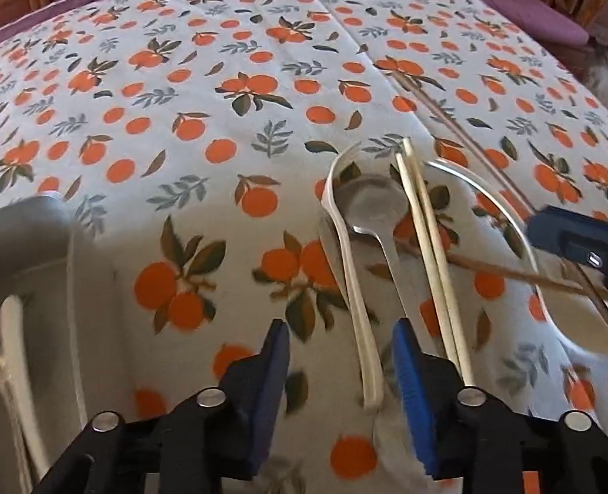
Judging by eye, the surface at column 487, row 22 is 0.386 m from the camera.
Relative to the surface at column 530, row 221, the surface at column 311, row 133 is further back by 0.091 m.
From the viewpoint of this photo, the surface at column 338, row 449 is 0.141 m away.
The Euclidean distance from the surface at column 487, row 22 to the surface at column 511, row 65 measures 0.127 m.
The camera depth at the surface at column 511, row 65 is 0.323 m.
Seen from the camera, the surface at column 386, row 152 lies at a depth of 0.231 m.
A straight line from the surface at column 245, row 237 to the surface at column 386, row 152 would be 0.110 m long.
